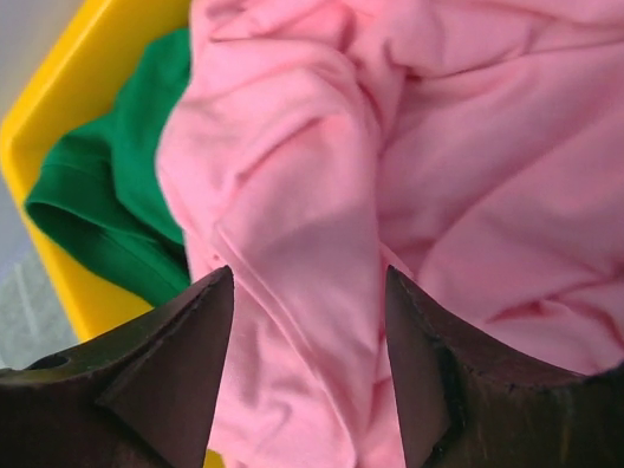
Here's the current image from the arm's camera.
Query: The yellow tray at (114, 47) and the pink shirt at (468, 154): distance, in inches? Return JSON.
Result: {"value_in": 5.8}
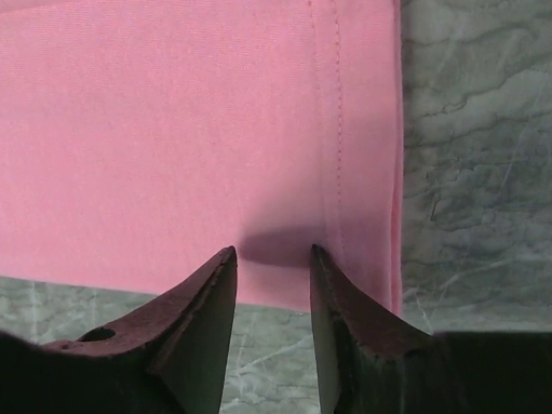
Query: The point at (270, 2) and the pink shirt at (150, 111): distance, in inches? Return JSON.
Result: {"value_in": 2.2}
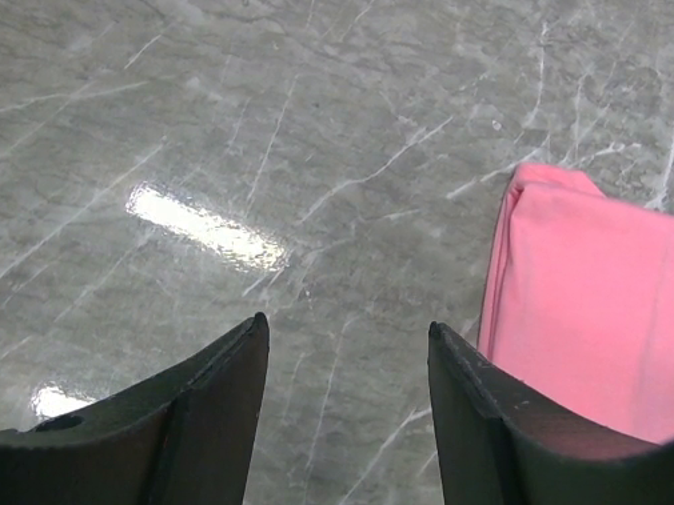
Query: The pink t-shirt at (617, 319) and the point at (621, 159): distance, in inches? Return JSON.
Result: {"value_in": 4.8}
